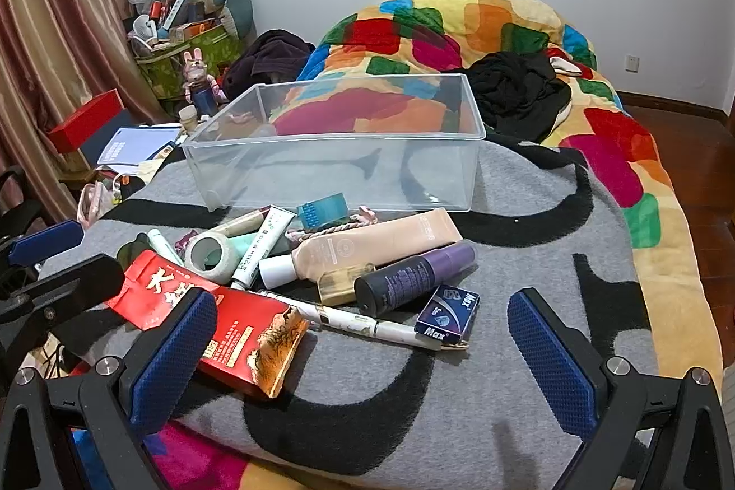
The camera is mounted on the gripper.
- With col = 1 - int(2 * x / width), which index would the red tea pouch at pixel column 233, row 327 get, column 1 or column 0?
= column 1
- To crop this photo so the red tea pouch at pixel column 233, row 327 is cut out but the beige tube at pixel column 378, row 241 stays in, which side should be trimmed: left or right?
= left
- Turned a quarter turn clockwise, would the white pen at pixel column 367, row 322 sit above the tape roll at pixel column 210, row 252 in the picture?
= no
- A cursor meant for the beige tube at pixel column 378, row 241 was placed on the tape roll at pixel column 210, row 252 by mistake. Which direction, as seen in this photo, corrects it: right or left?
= right
